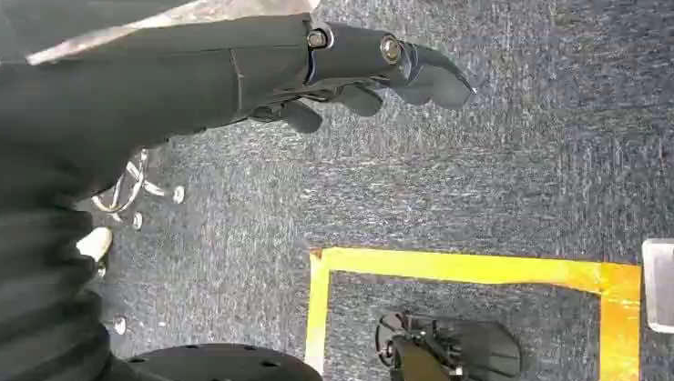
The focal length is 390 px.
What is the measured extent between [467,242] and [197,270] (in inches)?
25.46

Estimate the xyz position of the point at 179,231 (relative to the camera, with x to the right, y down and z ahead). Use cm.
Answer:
(-38.9, 10.3, 99.1)

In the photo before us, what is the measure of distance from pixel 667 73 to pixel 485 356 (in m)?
0.437

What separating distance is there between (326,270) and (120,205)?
75.0cm

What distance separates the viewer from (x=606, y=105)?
49.4 centimetres

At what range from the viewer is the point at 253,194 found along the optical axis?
86.1 cm

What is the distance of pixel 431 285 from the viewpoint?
1.968ft

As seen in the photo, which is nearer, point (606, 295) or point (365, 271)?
point (606, 295)

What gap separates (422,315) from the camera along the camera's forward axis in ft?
1.940

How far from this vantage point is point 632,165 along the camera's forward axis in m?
0.468

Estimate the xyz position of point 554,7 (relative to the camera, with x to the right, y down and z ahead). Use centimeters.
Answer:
(31.5, -26.6, 54.9)

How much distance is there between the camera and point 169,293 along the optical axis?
985mm

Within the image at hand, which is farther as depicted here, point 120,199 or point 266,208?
point 120,199

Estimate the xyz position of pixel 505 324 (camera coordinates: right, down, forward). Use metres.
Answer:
(0.236, 0.188, 0.530)

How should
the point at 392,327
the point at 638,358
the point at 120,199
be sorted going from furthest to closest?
the point at 120,199 > the point at 392,327 > the point at 638,358

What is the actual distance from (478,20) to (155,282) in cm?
95.4

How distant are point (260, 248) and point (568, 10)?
2.242 feet

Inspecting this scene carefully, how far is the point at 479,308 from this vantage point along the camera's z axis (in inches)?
21.76

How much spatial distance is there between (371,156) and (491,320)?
13.12 inches

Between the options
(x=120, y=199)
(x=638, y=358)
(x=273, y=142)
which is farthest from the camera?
(x=120, y=199)

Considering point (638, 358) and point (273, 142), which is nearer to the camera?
point (638, 358)

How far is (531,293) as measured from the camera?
515 millimetres

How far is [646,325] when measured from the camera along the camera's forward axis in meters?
0.437
